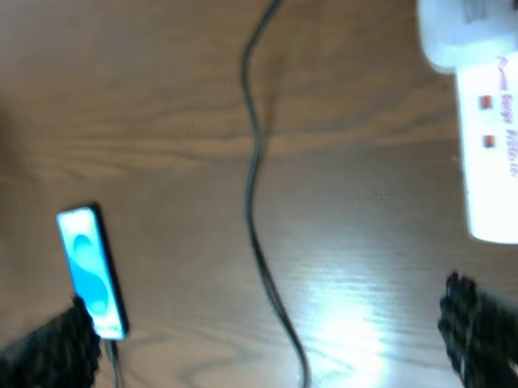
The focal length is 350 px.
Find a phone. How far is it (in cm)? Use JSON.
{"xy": [80, 220], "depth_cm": 40.5}
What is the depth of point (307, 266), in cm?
28.9
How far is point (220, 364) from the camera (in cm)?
34.8
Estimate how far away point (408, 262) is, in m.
0.251
